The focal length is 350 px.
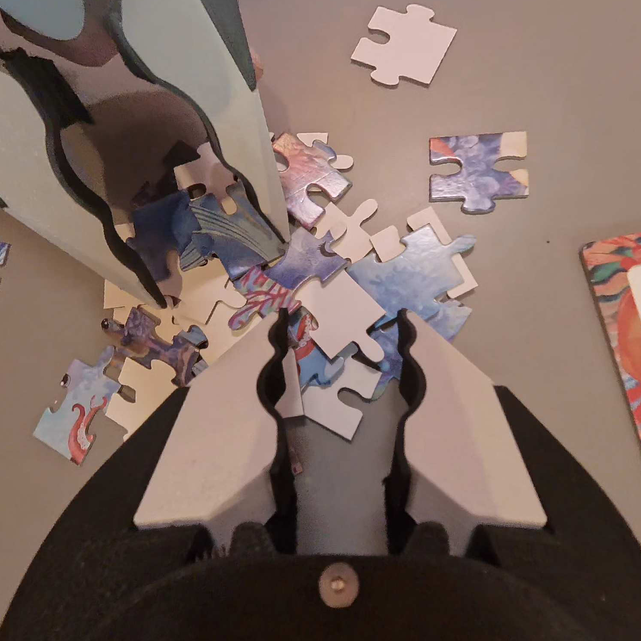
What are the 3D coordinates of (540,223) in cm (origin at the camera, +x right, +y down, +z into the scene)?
(10.6, -4.6, 16.3)

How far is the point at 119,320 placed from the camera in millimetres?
199

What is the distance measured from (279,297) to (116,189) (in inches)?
4.87

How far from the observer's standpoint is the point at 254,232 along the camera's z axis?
18.8 centimetres

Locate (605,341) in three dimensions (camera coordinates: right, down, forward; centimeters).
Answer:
(12.8, 1.0, 14.6)

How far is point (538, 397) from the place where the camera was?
146mm

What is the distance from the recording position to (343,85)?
0.659ft

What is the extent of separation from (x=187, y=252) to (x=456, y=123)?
157 mm

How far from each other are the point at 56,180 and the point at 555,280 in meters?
0.201

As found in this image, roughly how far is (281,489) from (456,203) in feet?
0.519

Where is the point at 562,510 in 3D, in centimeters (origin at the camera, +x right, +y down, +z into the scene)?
(4.4, 3.5, 5.8)

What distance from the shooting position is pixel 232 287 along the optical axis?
187mm

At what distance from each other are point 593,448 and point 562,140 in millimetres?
146

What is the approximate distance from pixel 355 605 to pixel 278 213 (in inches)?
5.96

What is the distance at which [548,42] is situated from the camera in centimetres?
18.0

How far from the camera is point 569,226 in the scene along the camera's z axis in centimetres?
16.0

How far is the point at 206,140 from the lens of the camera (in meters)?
0.211

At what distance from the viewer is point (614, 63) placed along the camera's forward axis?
6.72 inches
